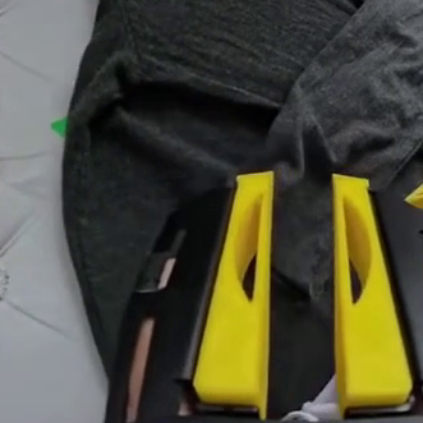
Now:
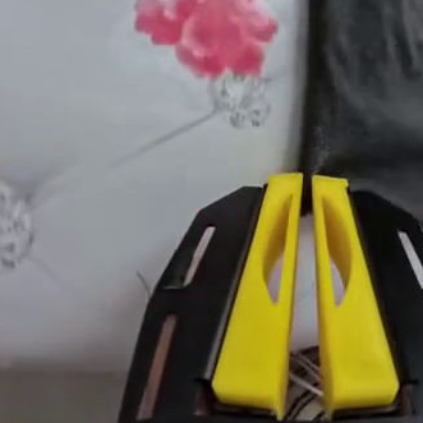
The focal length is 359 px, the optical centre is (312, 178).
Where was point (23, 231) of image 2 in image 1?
out of view
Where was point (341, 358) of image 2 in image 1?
moved
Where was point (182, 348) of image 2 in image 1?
on the gripper
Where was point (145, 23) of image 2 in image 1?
out of view
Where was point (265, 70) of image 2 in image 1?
out of view
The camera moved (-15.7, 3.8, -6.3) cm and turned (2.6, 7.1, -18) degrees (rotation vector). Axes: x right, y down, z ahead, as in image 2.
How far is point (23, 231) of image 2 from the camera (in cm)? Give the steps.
Same point in image 1: out of view, so can't triangulate
Depth by eye ≈ 10.4 cm
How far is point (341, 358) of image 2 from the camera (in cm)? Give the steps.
Same point in image 1: it moved, so can't triangulate
Depth by eye ≈ 6.7 cm
